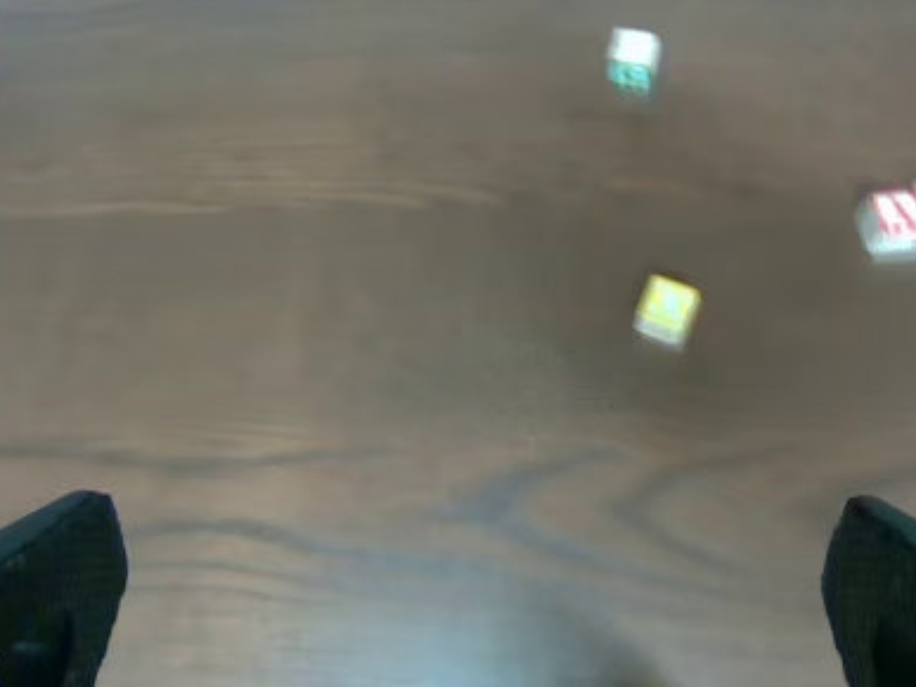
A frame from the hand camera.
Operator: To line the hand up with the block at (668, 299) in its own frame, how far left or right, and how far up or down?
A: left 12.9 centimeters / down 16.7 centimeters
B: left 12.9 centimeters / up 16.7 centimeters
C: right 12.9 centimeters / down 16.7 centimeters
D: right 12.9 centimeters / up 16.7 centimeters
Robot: C
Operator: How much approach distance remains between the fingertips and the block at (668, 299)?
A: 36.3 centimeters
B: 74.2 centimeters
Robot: A
